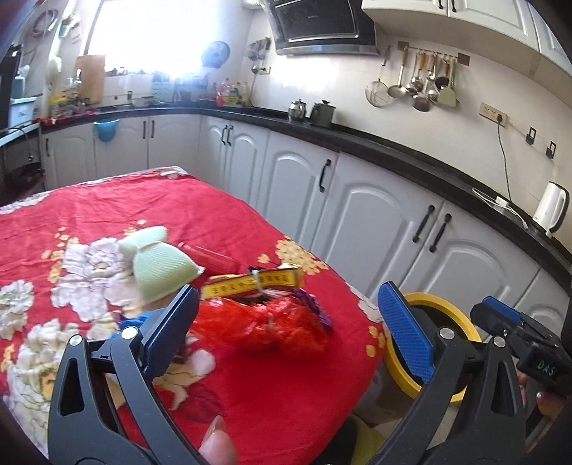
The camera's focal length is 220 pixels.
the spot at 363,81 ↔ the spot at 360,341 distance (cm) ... 138.2
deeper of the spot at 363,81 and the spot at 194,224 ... spot at 363,81
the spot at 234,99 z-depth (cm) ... 170.0
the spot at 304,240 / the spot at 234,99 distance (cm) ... 151.5
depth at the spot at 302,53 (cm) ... 129.6
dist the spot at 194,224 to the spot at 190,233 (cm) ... 3.0
